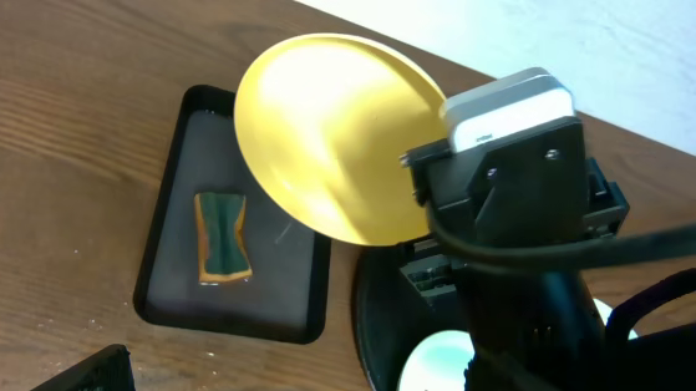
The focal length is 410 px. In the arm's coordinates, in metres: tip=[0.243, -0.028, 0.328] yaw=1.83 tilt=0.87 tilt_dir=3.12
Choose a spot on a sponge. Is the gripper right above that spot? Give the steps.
Sponge: pixel (224, 265)
Where the gripper would land: (191, 375)
Offset right in the picture ≈ 0.021 m
Offset up in the picture ≈ 0.107 m
Picture right, in the arm's axes = (cos(yaw), sin(yaw)) = (cos(1.83), sin(1.83)) = (-0.256, 0.967)
Picture up, in the arm's axes = (-sin(yaw), cos(yaw)) = (-0.967, -0.256)
Move = offset right · picture right + offset up · picture up = 0.021 · (-0.256, 0.967) + 0.107 · (-0.967, -0.256) = (-0.109, -0.007) m
Target = tip + move = (0.243, -0.028) + (-0.109, -0.007) = (0.134, -0.035) m
Length of the move = √((-0.109)² + (-0.007)²) = 0.109 m
Lined up (within 0.02 m)? 0.109 ≥ 0.02, so no
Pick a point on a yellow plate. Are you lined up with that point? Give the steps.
Yellow plate: pixel (338, 106)
Where the gripper would land: (191, 375)
Offset right in the picture ≈ 0.067 m
Offset up in the picture ≈ 0.177 m
Picture right, in the arm's axes = (cos(yaw), sin(yaw)) = (cos(1.83), sin(1.83)) = (-0.256, 0.967)
Picture up, in the arm's axes = (-sin(yaw), cos(yaw)) = (-0.967, -0.256)
Move = offset right · picture right + offset up · picture up = 0.067 · (-0.256, 0.967) + 0.177 · (-0.967, -0.256) = (-0.188, 0.019) m
Target = tip + move = (0.243, -0.028) + (-0.188, 0.019) = (0.055, -0.009) m
Length of the move = √((-0.188)² + 0.019²) = 0.189 m
Lined up (within 0.02 m)? 0.189 ≥ 0.02, so no
